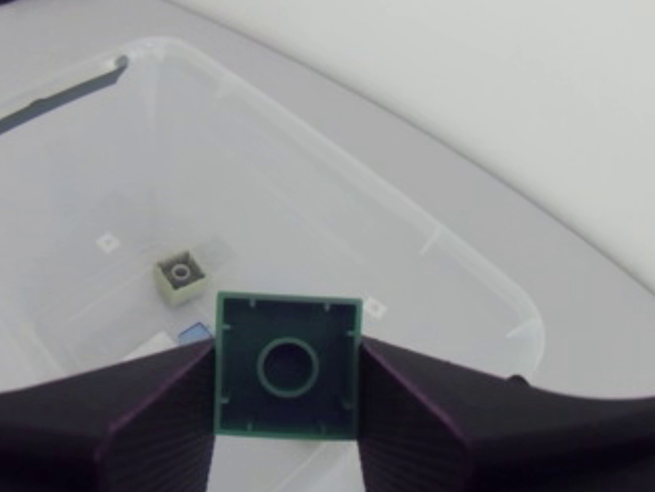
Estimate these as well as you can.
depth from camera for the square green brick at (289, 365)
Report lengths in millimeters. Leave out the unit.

97

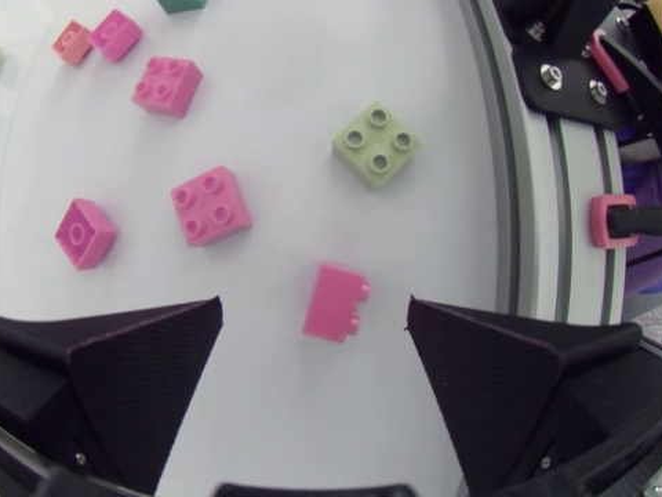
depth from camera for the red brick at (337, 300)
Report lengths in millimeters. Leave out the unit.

132

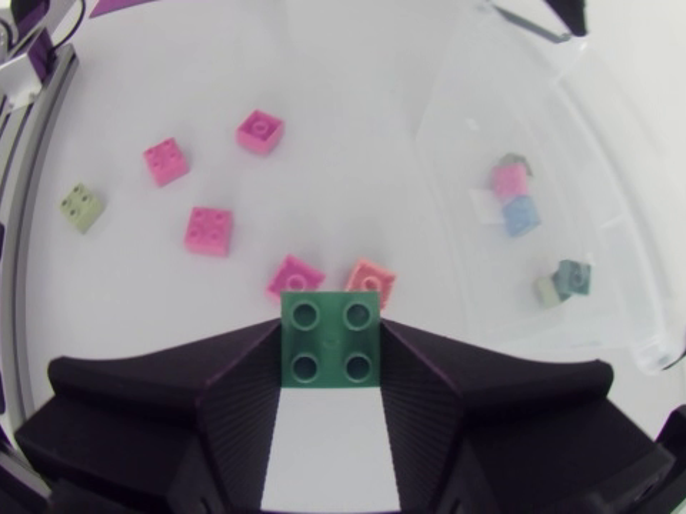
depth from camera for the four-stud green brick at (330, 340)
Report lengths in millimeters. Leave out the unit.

97

